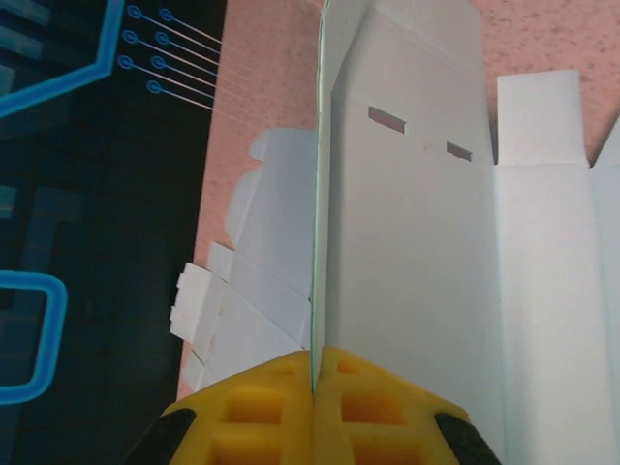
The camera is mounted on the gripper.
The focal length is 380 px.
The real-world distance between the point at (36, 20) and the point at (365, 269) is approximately 0.515 m.
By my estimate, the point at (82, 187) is 0.441 m from the camera.
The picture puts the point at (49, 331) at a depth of 0.408 m.
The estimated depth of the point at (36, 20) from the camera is 0.426 m.
